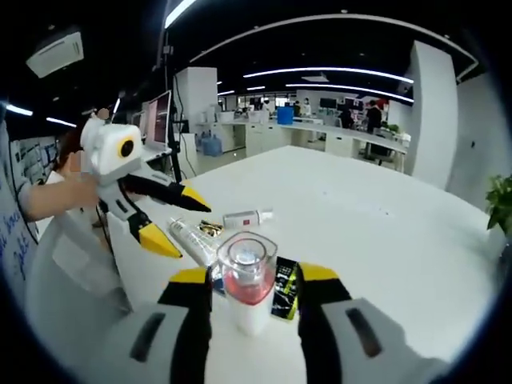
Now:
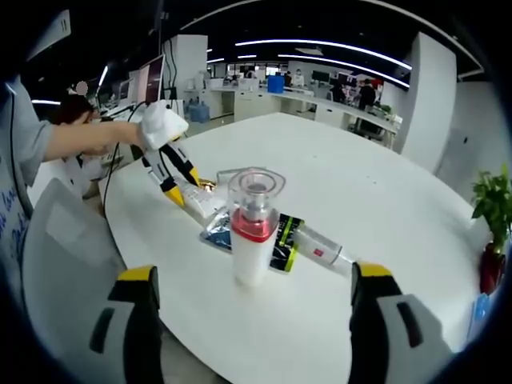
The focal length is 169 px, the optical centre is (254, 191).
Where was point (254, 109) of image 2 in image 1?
[265, 141]
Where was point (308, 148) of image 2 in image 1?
[318, 183]
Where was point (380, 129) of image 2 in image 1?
[390, 150]
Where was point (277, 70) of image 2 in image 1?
[286, 101]
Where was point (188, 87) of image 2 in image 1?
[200, 120]
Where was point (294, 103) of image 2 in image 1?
[304, 133]
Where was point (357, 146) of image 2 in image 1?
[367, 174]
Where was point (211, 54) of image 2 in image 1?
[221, 86]
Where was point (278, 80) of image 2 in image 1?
[287, 111]
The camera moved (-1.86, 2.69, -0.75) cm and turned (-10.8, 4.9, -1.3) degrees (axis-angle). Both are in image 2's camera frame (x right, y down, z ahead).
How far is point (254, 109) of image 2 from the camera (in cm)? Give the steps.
Same point in image 1: (265, 141)
Lens distortion: too large to triangulate
Estimated depth ≈ 262.2 cm
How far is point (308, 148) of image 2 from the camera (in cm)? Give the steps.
Same point in image 1: (318, 183)
Lens distortion: small
With the camera's turn undone = (318, 183) rotated by (10.8, -4.9, 1.3) degrees = (304, 152)
Shift in x = 304 - 308 = -4 px, too small to triangulate
Estimated depth ≈ 59.9 cm
